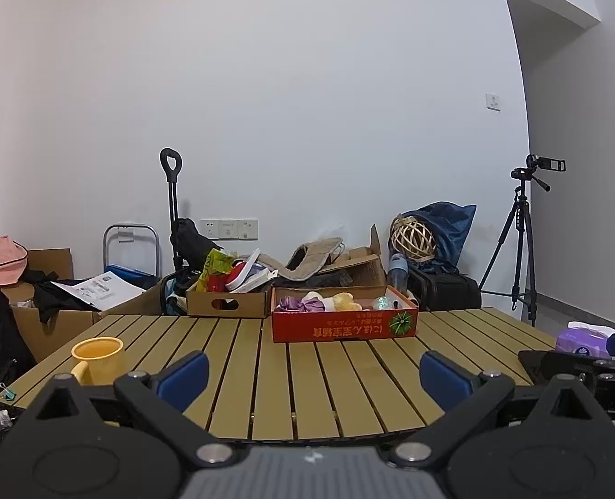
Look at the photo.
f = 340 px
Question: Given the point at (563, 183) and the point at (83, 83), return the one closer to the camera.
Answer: The point at (83, 83), it seems.

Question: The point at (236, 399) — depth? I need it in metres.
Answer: Maybe 0.48 m.

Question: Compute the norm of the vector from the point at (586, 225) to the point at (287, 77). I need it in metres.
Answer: It comes to 2.31 m.

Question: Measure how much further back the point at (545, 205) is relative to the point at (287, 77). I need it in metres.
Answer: By about 0.90 m.

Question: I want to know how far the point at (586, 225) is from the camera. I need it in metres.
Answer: I'd say 1.91 m.

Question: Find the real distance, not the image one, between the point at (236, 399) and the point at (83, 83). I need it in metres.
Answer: Estimated: 1.75 m.

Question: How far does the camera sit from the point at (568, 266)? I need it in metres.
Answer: Roughly 2.10 m.

